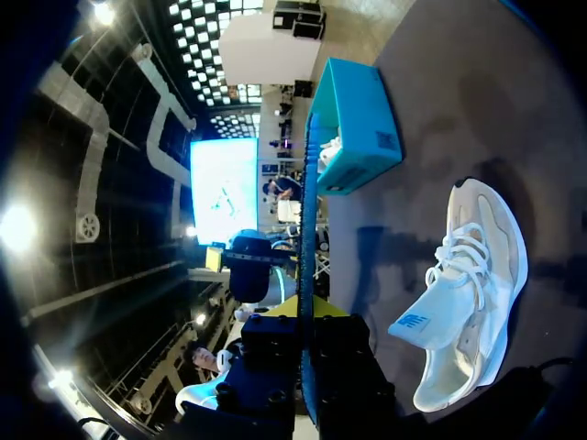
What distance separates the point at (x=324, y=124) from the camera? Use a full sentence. From the viewpoint of this photo, the point at (x=324, y=124) is 0.69 m away.
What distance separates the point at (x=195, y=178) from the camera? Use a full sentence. From the viewpoint of this photo, the point at (x=195, y=178) is 1.52 m away.
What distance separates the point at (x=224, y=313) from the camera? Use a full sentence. From the viewpoint of this photo, the point at (x=224, y=313) is 6.77 m away.
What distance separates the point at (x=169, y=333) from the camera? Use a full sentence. From the viewpoint of this photo, the point at (x=169, y=333) is 4.19 m away.
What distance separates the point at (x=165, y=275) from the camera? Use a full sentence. From the viewpoint of this photo, the point at (x=165, y=275) is 4.57 m away.
